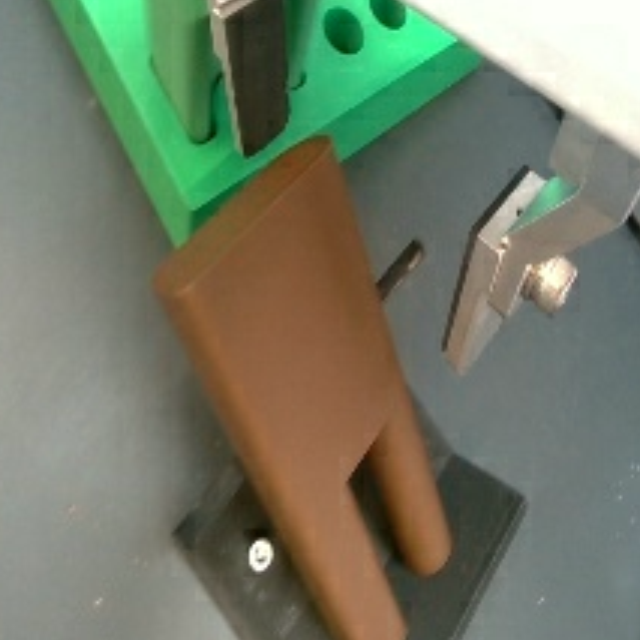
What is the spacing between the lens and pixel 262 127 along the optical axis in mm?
161

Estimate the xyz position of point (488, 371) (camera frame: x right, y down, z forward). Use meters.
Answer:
(0.098, 0.022, 0.270)

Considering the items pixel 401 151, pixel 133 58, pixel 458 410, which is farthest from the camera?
pixel 401 151

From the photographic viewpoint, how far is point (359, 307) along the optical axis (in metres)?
0.152

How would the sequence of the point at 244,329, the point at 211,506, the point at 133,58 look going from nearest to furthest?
the point at 244,329 < the point at 211,506 < the point at 133,58

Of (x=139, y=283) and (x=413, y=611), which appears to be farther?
(x=139, y=283)

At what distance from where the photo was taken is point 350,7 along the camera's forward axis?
0.235 meters

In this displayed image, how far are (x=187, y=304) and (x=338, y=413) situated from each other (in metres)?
0.059

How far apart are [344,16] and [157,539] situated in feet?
0.678

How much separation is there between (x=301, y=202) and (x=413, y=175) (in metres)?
0.172

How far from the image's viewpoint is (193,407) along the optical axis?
219 mm

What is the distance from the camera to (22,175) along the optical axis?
0.721 feet

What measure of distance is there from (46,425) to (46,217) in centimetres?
7.3

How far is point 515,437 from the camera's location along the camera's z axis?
26.6cm

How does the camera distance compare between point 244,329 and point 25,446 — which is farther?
point 25,446

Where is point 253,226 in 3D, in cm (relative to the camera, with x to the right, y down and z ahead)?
(-1.7, -1.8, 12.3)

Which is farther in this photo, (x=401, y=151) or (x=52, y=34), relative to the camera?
(x=401, y=151)

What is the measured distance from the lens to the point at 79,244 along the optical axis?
0.221m

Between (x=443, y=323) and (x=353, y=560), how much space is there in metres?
0.134

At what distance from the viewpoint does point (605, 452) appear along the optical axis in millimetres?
282

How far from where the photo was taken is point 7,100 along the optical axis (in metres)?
0.225

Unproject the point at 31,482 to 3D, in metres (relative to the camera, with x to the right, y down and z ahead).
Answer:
(-0.118, 0.050, 0.194)

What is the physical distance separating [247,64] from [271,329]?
2.55 inches
